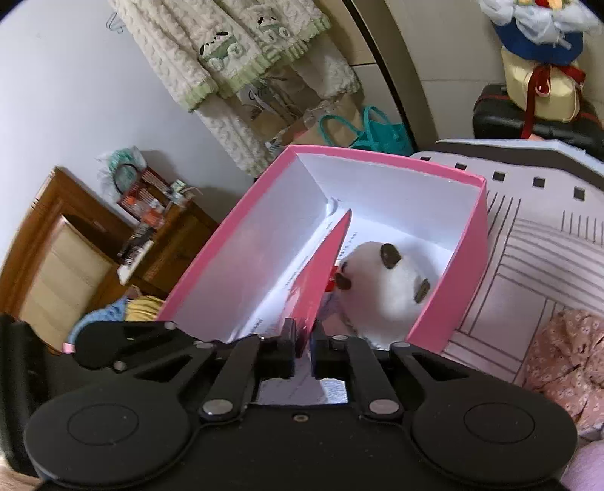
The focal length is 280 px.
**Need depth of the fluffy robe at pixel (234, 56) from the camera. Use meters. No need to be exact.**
0.64 m

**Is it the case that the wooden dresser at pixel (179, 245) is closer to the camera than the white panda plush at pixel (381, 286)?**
no

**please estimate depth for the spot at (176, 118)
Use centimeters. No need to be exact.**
117 cm

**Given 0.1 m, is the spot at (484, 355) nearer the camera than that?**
no

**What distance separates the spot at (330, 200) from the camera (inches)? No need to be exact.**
13 in

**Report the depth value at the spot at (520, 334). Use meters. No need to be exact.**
0.17 m

